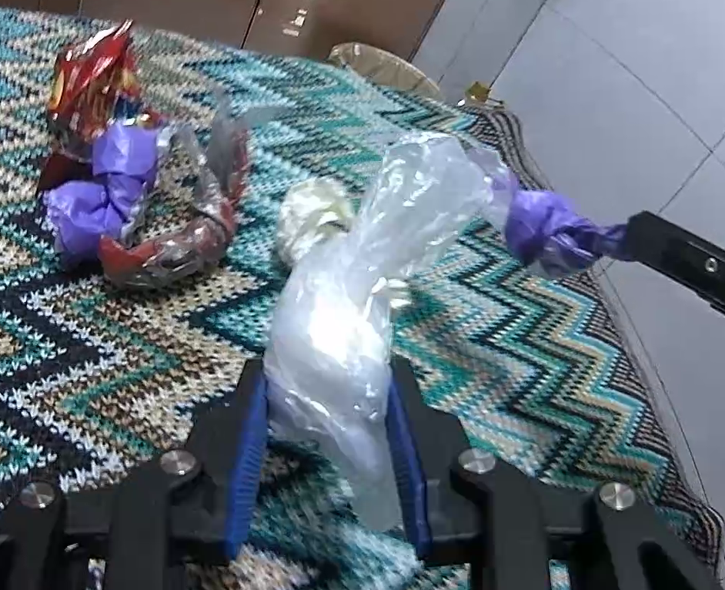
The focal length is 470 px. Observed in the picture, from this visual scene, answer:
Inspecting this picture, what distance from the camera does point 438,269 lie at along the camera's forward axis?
289 millimetres

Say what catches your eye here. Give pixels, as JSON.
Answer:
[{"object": "clear plastic bag", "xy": [342, 314]}]

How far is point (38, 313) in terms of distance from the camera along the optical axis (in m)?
0.158

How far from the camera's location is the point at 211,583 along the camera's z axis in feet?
0.434

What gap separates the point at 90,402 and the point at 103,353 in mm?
22

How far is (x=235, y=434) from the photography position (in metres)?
0.092

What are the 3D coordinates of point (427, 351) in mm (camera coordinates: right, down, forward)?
(34, 30, 243)

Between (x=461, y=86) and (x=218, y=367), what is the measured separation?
110.4cm

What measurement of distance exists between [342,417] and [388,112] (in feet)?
1.087

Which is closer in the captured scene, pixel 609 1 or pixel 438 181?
pixel 438 181

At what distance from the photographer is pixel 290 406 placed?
11.7 cm

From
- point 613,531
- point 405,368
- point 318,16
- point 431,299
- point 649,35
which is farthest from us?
point 318,16

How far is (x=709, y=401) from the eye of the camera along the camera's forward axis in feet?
1.901

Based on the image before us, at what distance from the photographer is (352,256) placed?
0.127 meters

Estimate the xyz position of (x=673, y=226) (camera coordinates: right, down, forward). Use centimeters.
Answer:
(12.0, -2.3, 15.2)

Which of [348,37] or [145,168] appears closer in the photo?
[145,168]

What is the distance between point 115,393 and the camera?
0.516 feet

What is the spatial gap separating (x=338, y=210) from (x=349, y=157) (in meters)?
0.119
